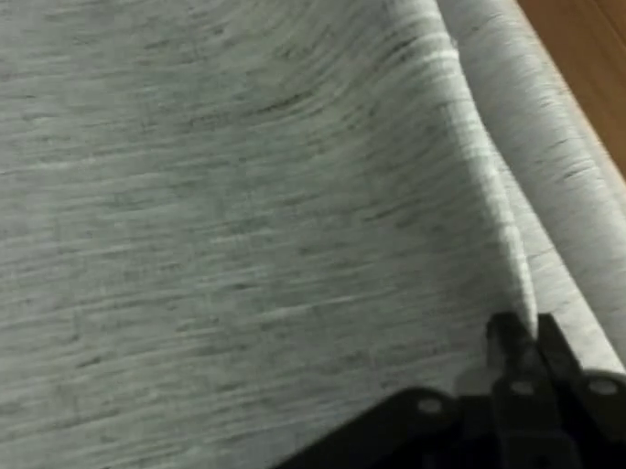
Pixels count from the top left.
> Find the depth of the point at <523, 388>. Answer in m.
Close to 0.122 m.
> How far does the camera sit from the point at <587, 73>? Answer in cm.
Estimated at 120.1 cm.
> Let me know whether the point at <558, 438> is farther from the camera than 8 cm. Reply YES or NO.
YES
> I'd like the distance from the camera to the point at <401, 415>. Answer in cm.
11.4 cm from the camera.
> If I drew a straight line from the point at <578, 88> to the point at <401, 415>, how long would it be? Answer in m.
Roughly 1.240 m in a straight line.
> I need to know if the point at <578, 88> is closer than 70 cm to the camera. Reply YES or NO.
NO
